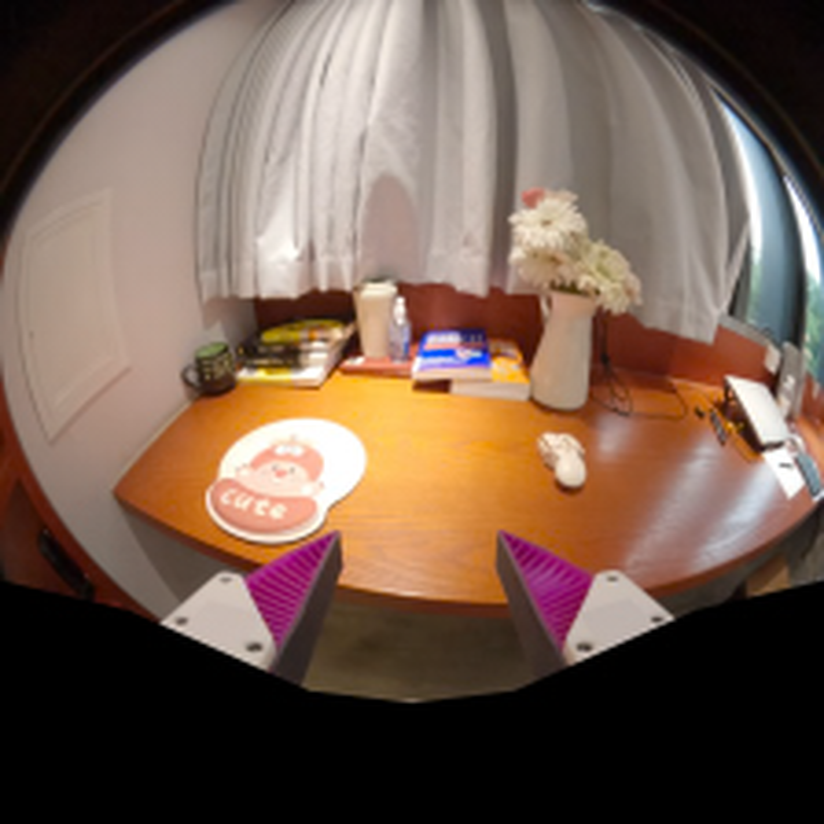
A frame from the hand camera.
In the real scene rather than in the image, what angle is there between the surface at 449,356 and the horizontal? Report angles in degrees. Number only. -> 6
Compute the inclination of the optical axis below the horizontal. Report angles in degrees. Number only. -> 34
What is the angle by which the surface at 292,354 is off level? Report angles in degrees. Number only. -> 55
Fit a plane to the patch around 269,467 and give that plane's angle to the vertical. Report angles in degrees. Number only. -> 88
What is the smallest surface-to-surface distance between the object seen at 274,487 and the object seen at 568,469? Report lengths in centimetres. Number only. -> 26.0
